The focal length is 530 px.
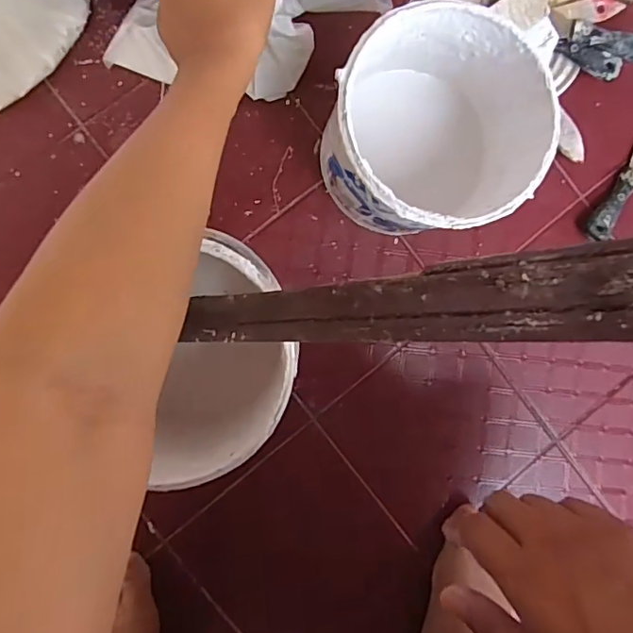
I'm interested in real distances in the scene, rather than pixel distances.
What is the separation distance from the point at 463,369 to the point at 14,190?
531mm

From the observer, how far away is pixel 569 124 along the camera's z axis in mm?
571

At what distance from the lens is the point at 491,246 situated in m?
0.598

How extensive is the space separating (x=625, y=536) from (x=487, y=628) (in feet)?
0.280

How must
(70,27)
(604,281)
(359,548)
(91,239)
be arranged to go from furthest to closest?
1. (359,548)
2. (70,27)
3. (91,239)
4. (604,281)

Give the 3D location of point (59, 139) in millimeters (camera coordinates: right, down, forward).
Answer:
(-273, -193, 550)

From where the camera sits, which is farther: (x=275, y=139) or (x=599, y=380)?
(x=599, y=380)

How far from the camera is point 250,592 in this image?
2.053ft

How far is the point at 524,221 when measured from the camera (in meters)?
0.600

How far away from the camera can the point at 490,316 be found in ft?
0.808

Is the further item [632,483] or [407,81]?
[632,483]

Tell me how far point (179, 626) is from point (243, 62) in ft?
1.905

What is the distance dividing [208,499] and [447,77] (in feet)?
1.673

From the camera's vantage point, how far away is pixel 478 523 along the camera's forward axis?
0.304m

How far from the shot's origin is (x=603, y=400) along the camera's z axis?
2.063 ft

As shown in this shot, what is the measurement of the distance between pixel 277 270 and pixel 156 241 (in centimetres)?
31.6

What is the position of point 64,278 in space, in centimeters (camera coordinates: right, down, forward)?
(-11.0, -1.9, 23.5)

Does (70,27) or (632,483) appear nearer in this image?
(70,27)

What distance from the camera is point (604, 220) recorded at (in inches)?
23.20

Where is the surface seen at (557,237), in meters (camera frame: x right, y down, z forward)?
(0.283, -0.097, 0.605)

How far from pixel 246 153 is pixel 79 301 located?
14.71 inches

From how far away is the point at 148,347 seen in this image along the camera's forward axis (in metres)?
0.265

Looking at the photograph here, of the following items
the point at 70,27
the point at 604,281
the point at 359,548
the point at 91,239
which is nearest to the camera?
the point at 604,281
